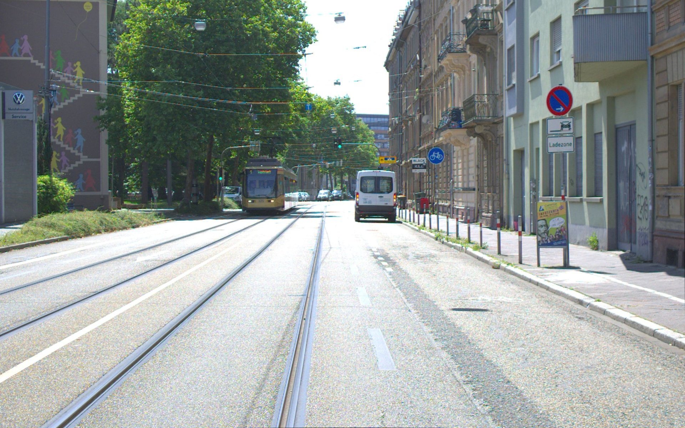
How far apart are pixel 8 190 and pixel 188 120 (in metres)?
20.7

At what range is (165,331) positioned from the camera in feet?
43.1

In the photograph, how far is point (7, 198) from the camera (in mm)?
50423

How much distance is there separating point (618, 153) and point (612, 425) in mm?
20607

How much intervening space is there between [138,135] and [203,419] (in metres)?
67.5

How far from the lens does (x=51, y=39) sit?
77.1 metres

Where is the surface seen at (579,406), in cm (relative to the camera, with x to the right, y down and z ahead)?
(173, 142, 886)

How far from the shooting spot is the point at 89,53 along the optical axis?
77.5 meters

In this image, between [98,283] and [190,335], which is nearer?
[190,335]

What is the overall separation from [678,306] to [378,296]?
429 centimetres

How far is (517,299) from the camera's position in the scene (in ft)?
57.7

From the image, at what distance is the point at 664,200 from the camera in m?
23.9

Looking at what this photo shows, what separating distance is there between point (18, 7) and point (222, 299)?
209 ft

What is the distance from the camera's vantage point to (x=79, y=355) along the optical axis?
11.1 metres

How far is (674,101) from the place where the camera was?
76.1ft

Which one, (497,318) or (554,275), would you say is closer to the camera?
(497,318)

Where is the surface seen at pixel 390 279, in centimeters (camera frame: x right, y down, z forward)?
(87, 120, 2129)

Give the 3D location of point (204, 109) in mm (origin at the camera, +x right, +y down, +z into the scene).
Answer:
(-7938, -5832, 71633)

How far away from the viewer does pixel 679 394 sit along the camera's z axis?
365 inches

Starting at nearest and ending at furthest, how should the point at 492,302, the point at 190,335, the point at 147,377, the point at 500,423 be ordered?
1. the point at 500,423
2. the point at 147,377
3. the point at 190,335
4. the point at 492,302

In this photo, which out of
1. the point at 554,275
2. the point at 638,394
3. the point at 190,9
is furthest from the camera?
the point at 190,9

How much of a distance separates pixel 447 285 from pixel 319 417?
11.7 metres

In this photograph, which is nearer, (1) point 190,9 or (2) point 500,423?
(2) point 500,423
